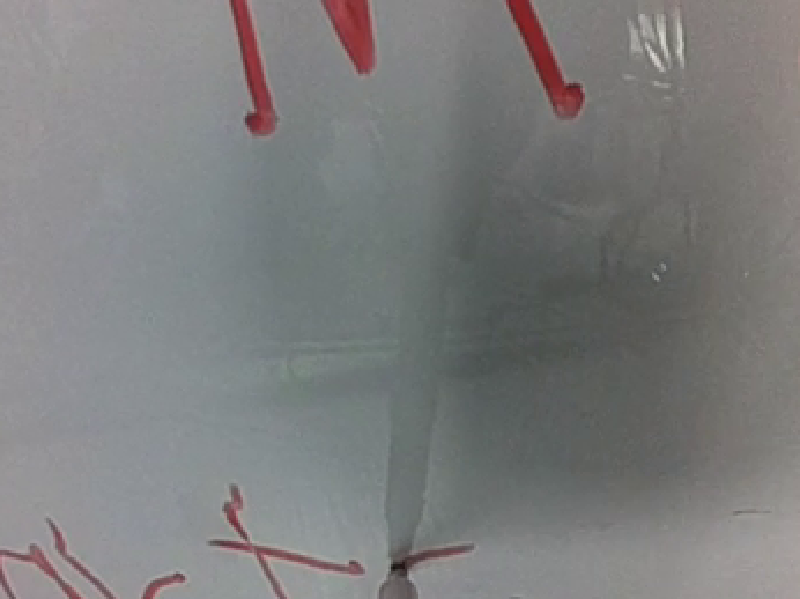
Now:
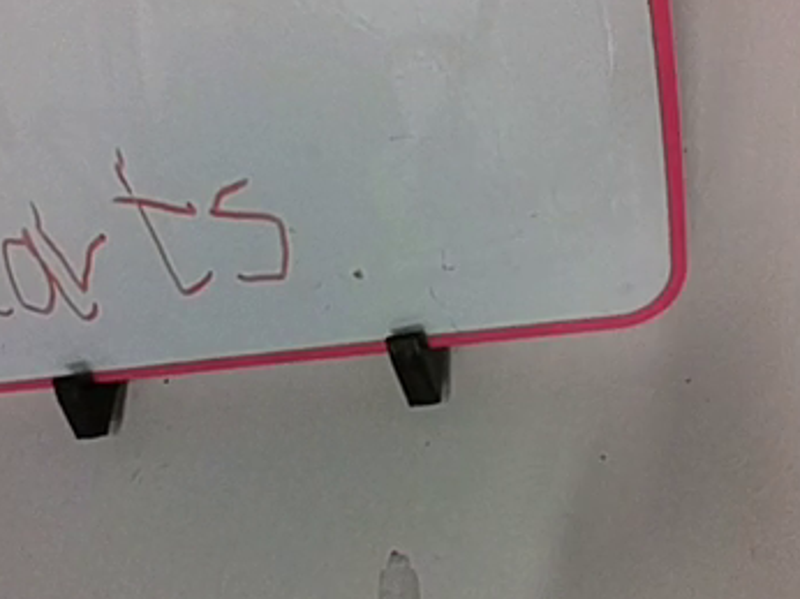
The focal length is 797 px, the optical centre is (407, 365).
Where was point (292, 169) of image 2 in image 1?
[562, 538]
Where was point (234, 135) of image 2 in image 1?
[476, 489]
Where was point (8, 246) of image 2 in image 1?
[2, 557]
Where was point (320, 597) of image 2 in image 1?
out of view
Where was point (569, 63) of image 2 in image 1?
out of view
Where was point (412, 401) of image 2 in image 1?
out of view
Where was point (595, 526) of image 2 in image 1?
out of view
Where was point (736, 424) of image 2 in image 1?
out of view
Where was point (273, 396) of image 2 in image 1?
out of view
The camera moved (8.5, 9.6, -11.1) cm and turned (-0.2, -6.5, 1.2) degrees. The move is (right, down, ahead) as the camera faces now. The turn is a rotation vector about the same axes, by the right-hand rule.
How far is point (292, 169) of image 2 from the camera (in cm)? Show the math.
Match in image 1: (562, 538)
Lens distortion: small
Corrected for the turn = (562, 538) rotated by (0.2, 6.5, -1.2) degrees = (662, 536)
Parallax in x = 662 − 292 = 370 px
Pixels from centre = 662 − 407 = 255 px
Depth = (focal length × move right − pixels from centre × move ahead) / parallax = (797 × 8.5 − 255 × (-11.1)) / 370 = (6774.5 − (-2830.5)) / 370 = 9605 / 370 = 26.0 cm
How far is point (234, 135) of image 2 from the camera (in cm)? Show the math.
Match in image 1: (476, 489)
Lens distortion: too large to triangulate
Depth ≈ 24.8 cm
